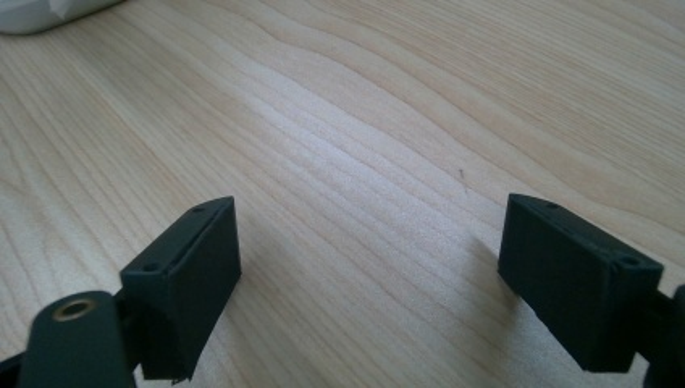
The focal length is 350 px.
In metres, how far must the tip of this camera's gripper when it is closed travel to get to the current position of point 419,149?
0.031

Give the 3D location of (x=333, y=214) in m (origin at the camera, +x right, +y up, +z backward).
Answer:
(-0.003, -0.007, -0.112)

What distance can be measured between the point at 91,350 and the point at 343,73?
0.122 metres

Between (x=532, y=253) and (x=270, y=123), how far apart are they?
0.309 ft

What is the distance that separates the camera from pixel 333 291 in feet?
0.329

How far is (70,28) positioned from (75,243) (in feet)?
0.355

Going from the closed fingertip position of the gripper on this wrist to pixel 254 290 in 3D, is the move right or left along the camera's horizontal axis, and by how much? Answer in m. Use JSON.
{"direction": "left", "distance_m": 0.034}

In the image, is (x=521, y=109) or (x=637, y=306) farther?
(x=521, y=109)

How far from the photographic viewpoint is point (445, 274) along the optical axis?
0.337ft

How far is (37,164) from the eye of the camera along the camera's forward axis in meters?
0.121

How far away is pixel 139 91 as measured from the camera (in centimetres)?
13.7

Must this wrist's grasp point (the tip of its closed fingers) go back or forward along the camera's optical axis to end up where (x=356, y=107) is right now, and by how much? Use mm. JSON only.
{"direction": "forward", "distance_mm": 21}

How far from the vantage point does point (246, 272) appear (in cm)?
10.3

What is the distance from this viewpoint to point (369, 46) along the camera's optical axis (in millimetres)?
149

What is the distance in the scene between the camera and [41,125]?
0.423 feet

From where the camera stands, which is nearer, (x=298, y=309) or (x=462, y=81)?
(x=298, y=309)

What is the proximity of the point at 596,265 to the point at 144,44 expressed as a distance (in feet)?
0.574

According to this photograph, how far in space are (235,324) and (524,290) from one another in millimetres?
74

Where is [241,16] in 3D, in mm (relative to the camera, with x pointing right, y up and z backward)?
(-46, 80, -159)

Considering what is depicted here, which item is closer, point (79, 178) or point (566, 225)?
point (566, 225)

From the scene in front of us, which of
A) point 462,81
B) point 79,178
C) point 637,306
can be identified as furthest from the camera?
point 462,81

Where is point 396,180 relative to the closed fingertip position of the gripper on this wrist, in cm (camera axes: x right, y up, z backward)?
(0.9, 1.1, -0.5)

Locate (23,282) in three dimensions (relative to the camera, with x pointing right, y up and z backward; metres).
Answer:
(-0.092, -0.026, -0.101)

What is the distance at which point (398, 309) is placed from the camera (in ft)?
0.321

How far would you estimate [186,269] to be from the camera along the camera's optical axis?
63 millimetres

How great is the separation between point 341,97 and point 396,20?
0.053 metres

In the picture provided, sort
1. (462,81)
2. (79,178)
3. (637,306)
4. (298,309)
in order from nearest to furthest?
(637,306) → (298,309) → (79,178) → (462,81)
